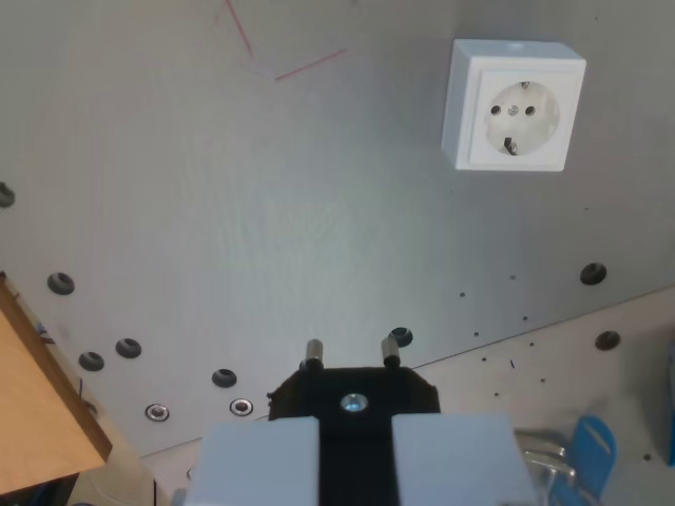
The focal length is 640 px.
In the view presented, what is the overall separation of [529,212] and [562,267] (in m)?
0.051

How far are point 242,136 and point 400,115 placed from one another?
9.8 centimetres

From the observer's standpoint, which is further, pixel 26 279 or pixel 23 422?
pixel 23 422

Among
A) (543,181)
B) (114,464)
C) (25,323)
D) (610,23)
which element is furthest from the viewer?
(114,464)

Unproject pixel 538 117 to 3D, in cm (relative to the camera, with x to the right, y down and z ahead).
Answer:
(10.9, -7.8, 35.4)

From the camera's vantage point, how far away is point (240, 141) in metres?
0.395

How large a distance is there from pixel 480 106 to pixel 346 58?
87 mm

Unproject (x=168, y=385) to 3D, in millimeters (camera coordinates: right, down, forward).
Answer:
(-131, 96, 485)

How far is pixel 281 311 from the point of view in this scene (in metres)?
0.455

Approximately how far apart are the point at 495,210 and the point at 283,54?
16.8 centimetres

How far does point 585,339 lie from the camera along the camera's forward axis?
1.554 ft

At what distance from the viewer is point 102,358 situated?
1.550 feet

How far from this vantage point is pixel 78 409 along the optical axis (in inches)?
20.22

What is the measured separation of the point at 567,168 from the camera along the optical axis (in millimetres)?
409

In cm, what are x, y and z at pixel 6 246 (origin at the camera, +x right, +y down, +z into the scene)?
(-22.2, -0.8, 42.9)

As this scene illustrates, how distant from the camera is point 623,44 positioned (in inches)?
14.75

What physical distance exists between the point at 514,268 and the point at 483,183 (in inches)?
2.71

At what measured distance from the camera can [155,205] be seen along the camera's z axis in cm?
41.4

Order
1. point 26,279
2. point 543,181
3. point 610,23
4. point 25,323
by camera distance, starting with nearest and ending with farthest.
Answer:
1. point 610,23
2. point 543,181
3. point 26,279
4. point 25,323

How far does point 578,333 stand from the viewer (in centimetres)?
47.0

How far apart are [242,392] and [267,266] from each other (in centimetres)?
11.4

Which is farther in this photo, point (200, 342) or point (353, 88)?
point (200, 342)

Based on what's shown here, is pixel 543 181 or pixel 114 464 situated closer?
pixel 543 181
